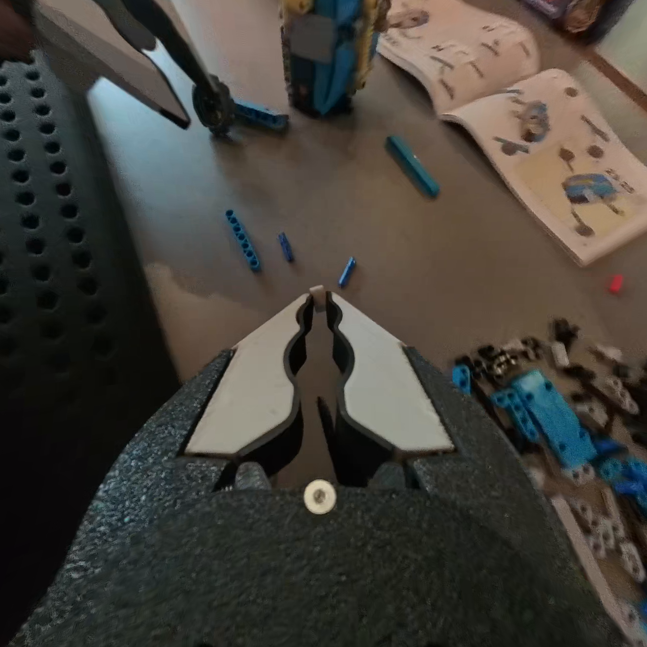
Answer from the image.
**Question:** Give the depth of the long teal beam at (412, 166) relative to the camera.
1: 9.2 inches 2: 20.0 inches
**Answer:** 1

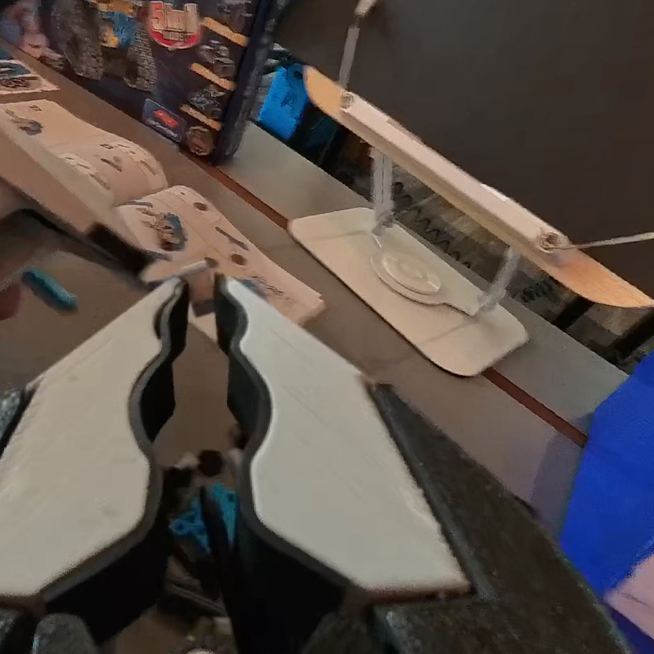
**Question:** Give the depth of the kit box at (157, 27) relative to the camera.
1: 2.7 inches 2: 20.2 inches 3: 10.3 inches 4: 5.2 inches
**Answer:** 2

